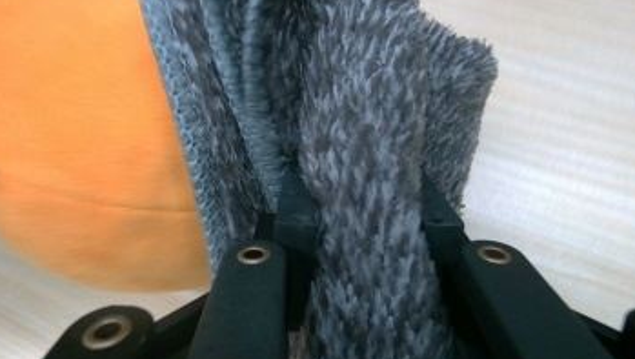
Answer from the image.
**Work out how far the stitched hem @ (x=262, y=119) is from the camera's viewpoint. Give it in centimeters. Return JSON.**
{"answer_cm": 9.1}

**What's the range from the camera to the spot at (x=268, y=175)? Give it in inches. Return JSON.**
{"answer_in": 3.7}

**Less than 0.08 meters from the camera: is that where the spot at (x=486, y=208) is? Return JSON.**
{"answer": false}

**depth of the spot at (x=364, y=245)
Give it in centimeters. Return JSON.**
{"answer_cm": 7.1}

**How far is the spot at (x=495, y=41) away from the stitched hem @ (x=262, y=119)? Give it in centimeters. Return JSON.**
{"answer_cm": 18.7}

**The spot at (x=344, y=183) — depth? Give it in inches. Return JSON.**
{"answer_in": 3.0}

